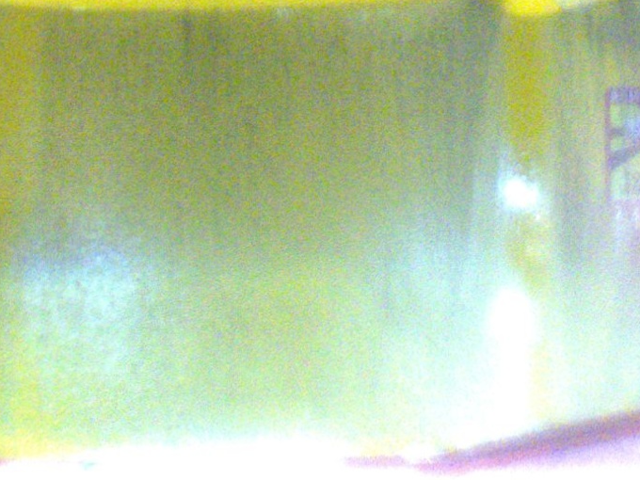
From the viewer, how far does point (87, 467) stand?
6.56 metres

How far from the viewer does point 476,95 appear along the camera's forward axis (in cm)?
652

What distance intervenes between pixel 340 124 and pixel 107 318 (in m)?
0.61

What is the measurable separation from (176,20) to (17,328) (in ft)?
2.29

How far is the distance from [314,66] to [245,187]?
0.28 meters

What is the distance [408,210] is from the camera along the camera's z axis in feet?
21.5

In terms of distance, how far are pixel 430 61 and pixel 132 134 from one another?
621 millimetres

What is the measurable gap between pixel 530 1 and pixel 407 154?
411 mm

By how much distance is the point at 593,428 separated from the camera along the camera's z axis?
21.5 feet

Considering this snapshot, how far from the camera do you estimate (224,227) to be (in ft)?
21.4

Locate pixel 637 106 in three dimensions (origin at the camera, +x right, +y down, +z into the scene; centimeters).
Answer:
(65, -27, 654)

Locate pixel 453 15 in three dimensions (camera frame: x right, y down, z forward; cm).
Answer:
(27, -45, 654)

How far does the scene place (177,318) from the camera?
6.53 metres

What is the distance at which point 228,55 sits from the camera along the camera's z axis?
6.50 metres

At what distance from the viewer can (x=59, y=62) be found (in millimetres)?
6527

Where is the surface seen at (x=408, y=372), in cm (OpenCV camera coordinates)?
(18, 27, 655)

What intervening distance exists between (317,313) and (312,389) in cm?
15

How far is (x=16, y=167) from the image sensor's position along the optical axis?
6535mm
